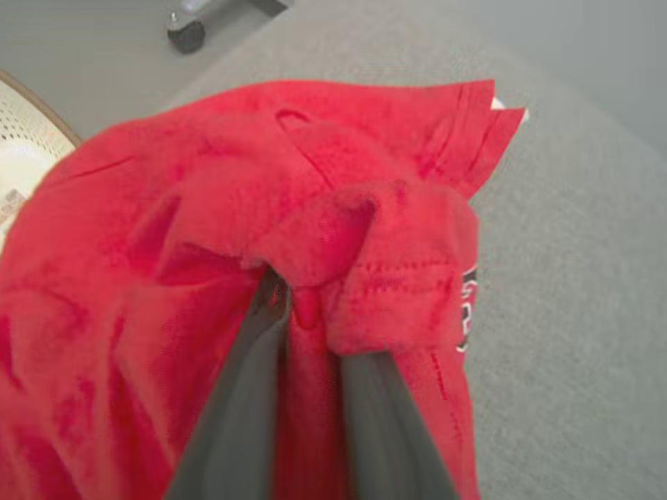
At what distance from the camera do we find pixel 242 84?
201mm

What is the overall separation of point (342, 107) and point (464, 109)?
67 millimetres

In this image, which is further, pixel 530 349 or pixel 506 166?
pixel 506 166

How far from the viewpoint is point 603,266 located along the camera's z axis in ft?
0.607

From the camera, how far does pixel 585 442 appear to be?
0.503 ft

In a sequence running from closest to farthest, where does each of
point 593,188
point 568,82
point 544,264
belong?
point 544,264 → point 593,188 → point 568,82

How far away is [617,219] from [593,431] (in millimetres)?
118

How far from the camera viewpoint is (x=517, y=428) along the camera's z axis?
0.151 m

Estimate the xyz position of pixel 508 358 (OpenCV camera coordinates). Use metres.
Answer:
(0.080, 0.050, 0.160)

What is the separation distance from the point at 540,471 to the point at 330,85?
21.0cm

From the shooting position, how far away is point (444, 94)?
191 mm

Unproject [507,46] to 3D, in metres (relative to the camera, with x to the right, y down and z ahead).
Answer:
(0.127, -0.148, 0.244)

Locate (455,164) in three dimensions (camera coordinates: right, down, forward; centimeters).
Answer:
(6.4, -4.5, 18.0)

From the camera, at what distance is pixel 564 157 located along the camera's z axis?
209mm

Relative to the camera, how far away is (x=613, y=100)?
0.799ft

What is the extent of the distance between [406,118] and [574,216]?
0.110 meters

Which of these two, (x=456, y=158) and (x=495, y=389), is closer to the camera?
(x=495, y=389)

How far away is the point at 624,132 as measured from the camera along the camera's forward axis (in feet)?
0.757

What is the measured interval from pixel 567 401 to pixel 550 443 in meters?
0.021

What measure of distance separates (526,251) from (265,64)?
7.43 inches

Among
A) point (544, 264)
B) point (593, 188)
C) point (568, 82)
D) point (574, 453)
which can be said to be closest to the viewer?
point (574, 453)

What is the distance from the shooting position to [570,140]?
0.216 m

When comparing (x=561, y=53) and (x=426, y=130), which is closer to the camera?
(x=426, y=130)
